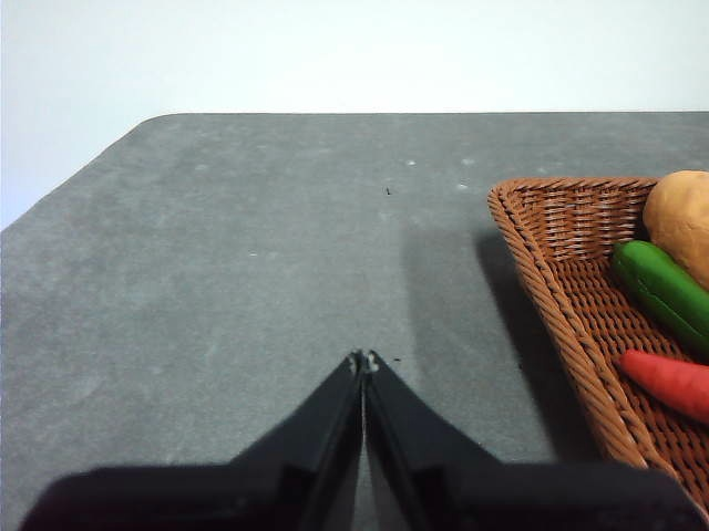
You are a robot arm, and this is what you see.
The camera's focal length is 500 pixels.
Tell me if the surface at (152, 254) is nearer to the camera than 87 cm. Yes
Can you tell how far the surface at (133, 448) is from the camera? Roughly 25.2 cm
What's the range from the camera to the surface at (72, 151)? Roughly 75.6 cm
